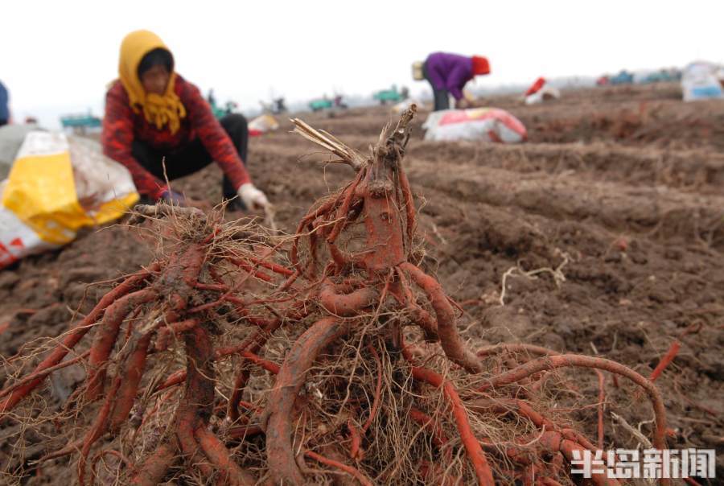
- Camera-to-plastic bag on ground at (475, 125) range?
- 4.34m
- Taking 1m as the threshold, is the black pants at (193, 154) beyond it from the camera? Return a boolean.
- true
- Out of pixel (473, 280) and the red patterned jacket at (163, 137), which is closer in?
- pixel (473, 280)
